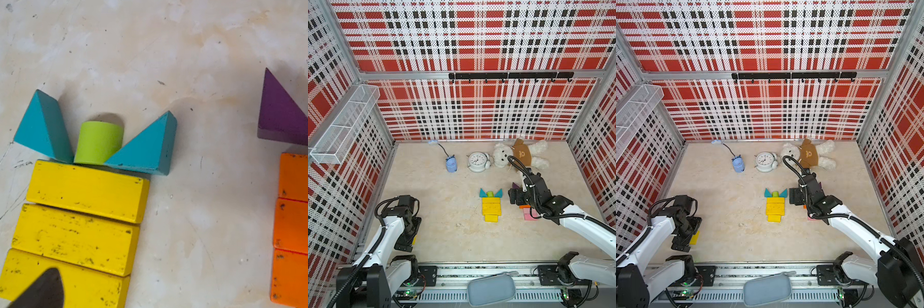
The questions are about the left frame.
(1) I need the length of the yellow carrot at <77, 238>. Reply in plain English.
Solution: About 9.2 centimetres.
